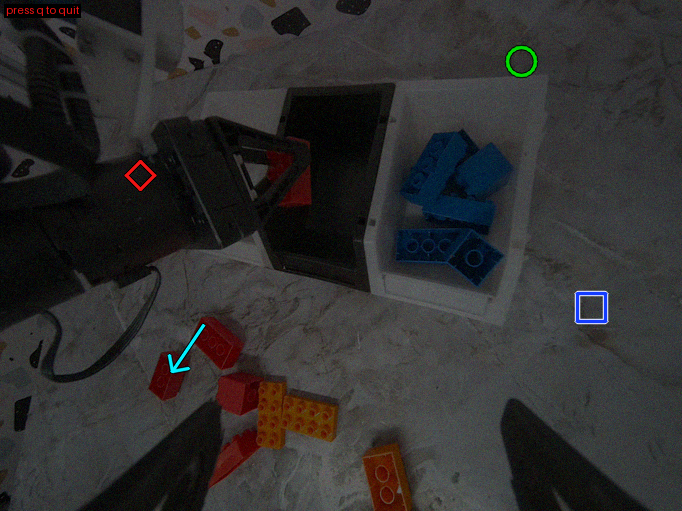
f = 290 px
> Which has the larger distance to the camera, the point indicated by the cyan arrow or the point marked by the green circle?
the point indicated by the cyan arrow
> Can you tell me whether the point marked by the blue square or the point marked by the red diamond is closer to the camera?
the point marked by the red diamond
